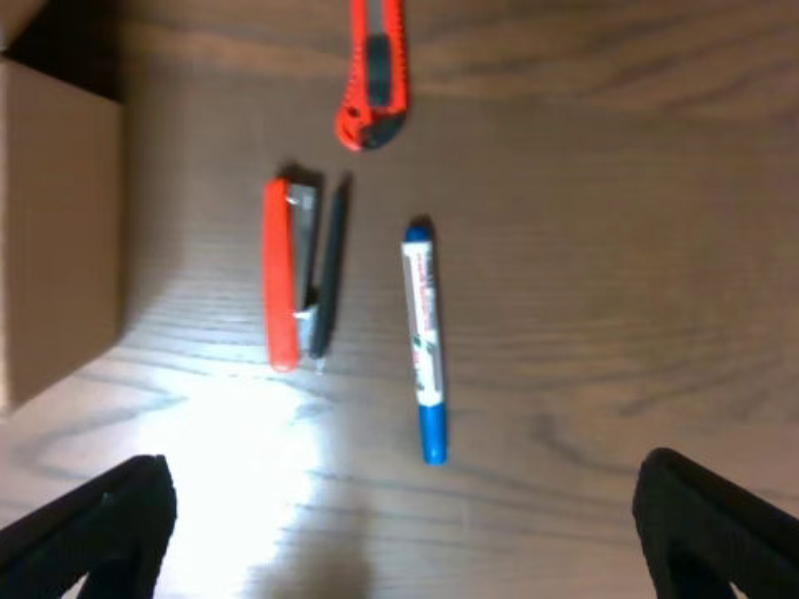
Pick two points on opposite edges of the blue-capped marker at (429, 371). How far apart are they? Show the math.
True size ~ 14.0 cm
Edge pixels: (415, 225), (439, 463)
Apparent size = sqrt((439 - 415)**2 + (463 - 225)**2) = 239 px
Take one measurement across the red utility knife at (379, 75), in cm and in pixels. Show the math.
True size ~ 2.9 cm
Edge pixels: (350, 72), (406, 78)
Apparent size = sqrt((406 - 350)**2 + (78 - 72)**2) = 56 px
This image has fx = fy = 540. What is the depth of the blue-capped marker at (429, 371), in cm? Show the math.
Depth = focal length * true size / apparent size = 540 * 14.0 / 239 = 31.6 cm
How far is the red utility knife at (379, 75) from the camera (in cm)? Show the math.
Depth = focal length * true size / apparent size = 540 * 2.9 / 56 = 28.0 cm
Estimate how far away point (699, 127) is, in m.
0.300
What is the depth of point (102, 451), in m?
0.323
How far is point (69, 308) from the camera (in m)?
0.252
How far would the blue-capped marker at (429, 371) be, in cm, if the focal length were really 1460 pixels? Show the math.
Depth = focal length * true size / apparent size = 1460 * 14.0 / 239 = 85.5 cm
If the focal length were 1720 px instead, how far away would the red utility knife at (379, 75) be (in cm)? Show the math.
Depth = focal length * true size / apparent size = 1720 * 2.9 / 56 = 89.1 cm
